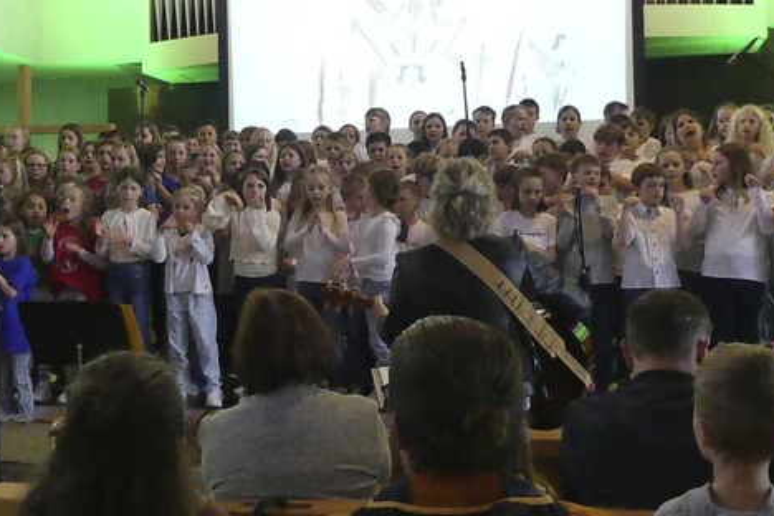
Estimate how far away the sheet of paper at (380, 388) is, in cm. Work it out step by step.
Edges: (381, 366), (381, 409)
Real span ≈ 15.0 cm
Span in the image = 409 − 366 = 43 px
Focal length ≈ 1220 px
Depth = focal length × real span ÷ span in the image = 1220 × 15.0 ÷ 43 = 425.6 cm
